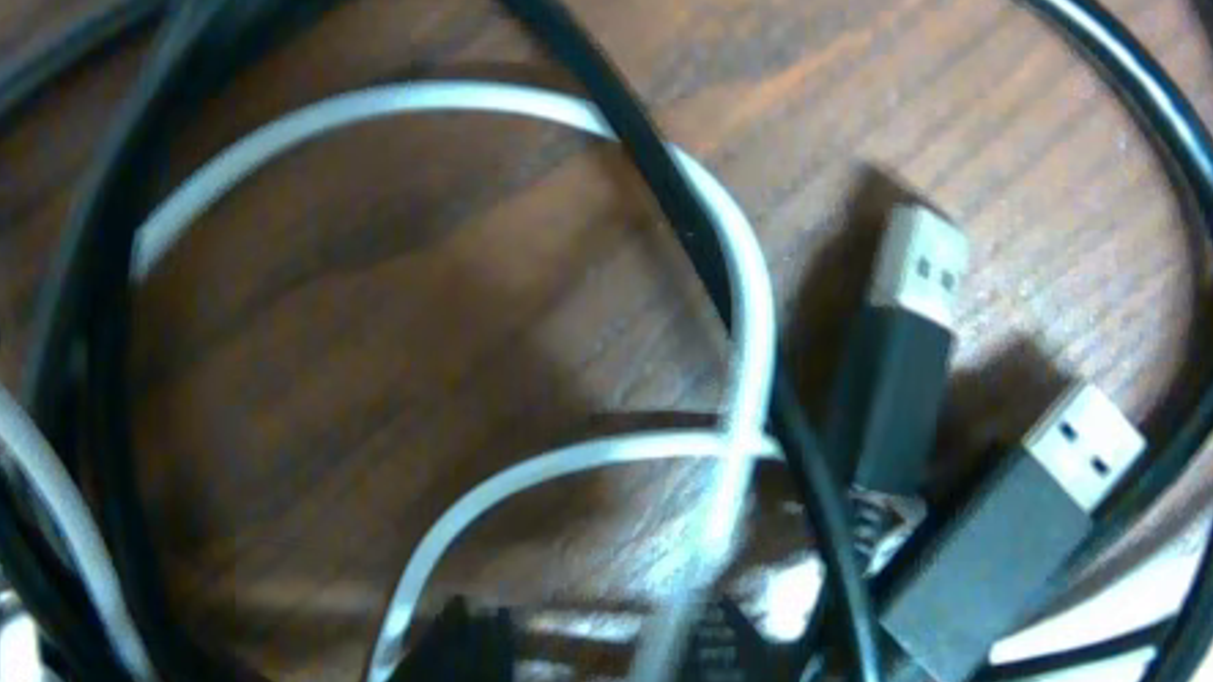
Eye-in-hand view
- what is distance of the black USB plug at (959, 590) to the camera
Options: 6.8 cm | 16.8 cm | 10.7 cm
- 10.7 cm
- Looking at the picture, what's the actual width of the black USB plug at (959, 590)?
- 1.4 cm
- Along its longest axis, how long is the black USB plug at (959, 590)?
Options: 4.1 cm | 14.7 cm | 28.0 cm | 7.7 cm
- 4.1 cm
